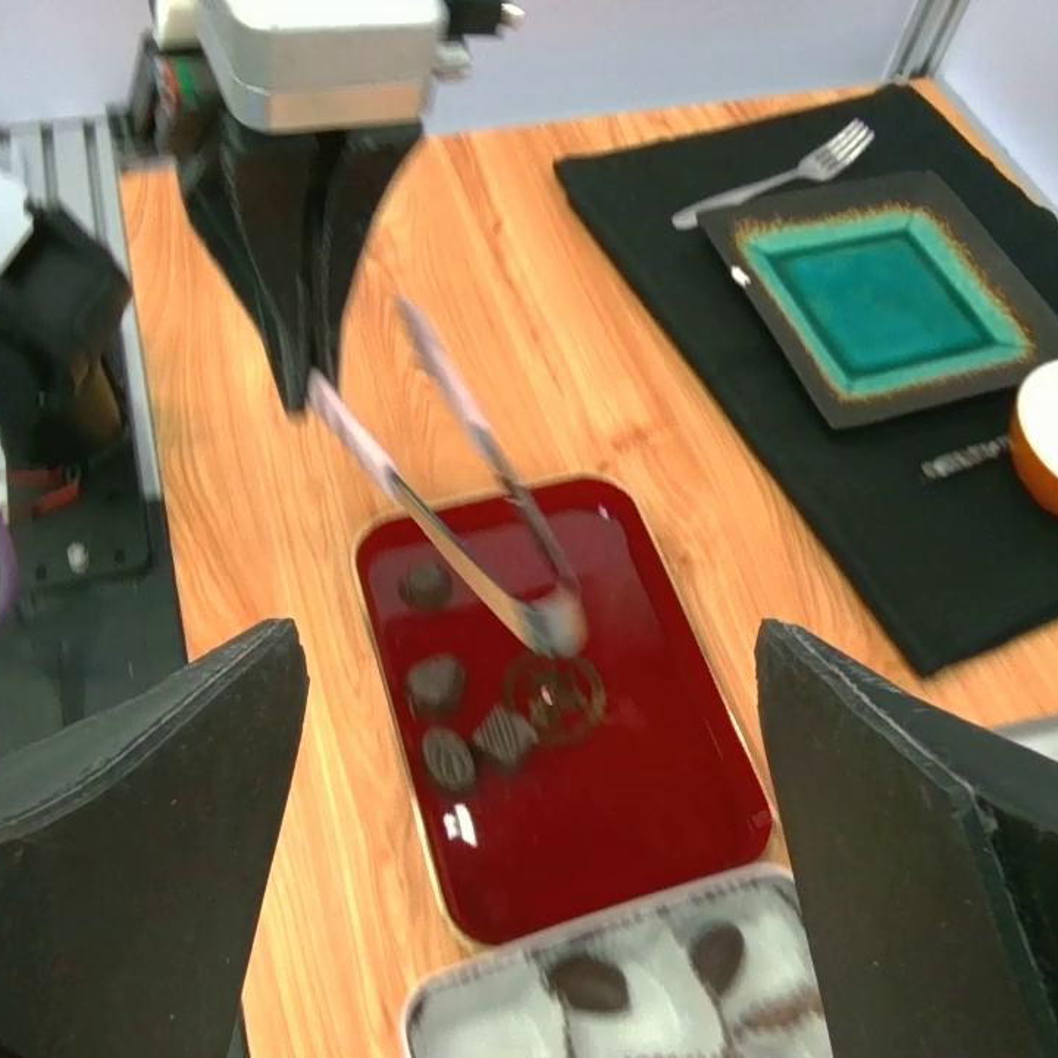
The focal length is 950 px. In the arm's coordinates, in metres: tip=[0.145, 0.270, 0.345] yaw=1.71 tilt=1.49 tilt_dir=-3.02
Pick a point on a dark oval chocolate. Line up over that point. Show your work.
Dark oval chocolate: at (588, 986)
Going straight down, the gripper lands at: (461, 978)
Gap right in the picture ≈ 0.054 m
Gap up in the picture ≈ -0.003 m
Picture right, in the arm's axes = (cos(yaw), sin(yaw)) = (cos(1.71), sin(1.71)) = (-0.139, 0.990)
Picture up, in the arm's axes = (-sin(yaw), cos(yaw)) = (-0.990, -0.139)
Move = gap right · picture right + gap up · picture up = 0.054 · (-0.139, 0.990) + (-0.003) · (-0.990, -0.139) = (-0.005, 0.054) m
Target = tip + move = (0.145, 0.270) + (-0.005, 0.054) = (0.140, 0.324) m
Length of the move = √((-0.005)² + 0.054²) = 0.054 m
Lined up to begin with (within 0.02 m)? 0.054 ≥ 0.02, so no
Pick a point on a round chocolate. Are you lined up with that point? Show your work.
Round chocolate: at (445, 751)
Going straight down, the gripper lands at: (461, 978)
Gap right in the picture ≈ -0.012 m
Gap up in the picture ≈ 0.103 m
Picture right, in the arm's axes = (cos(yaw), sin(yaw)) = (cos(1.71), sin(1.71)) = (-0.139, 0.990)
Picture up, in the arm's axes = (-sin(yaw), cos(yaw)) = (-0.990, -0.139)
Move = gap right · picture right + gap up · picture up = -0.012 · (-0.139, 0.990) + 0.103 · (-0.990, -0.139) = (-0.100, -0.026) m
Target = tip + move = (0.145, 0.270) + (-0.100, -0.026) = (0.045, 0.244) m
Length of the move = √((-0.100)² + (-0.026)²) = 0.103 m
Lined up (within 0.02 m)? 0.103 ≥ 0.02, so no
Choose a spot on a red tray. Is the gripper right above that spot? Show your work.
Red tray: at (628, 813)
Going straight down, the gripper lands at: (461, 978)
Gap right in the picture ≈ 0.080 m
Gap up in the picture ≈ 0.080 m
Picture right, in the arm's axes = (cos(yaw), sin(yaw)) = (cos(1.71), sin(1.71)) = (-0.139, 0.990)
Picture up, in the arm's axes = (-sin(yaw), cos(yaw)) = (-0.990, -0.139)
Move = gap right · picture right + gap up · picture up = 0.080 · (-0.139, 0.990) + 0.080 · (-0.990, -0.139) = (-0.090, 0.068) m
Target = tip + move = (0.145, 0.270) + (-0.090, 0.068) = (0.055, 0.338) m
Length of the move = √((-0.090)² + 0.068²) = 0.113 m
Lined up (within 0.02 m)? 0.113 ≥ 0.02, so no
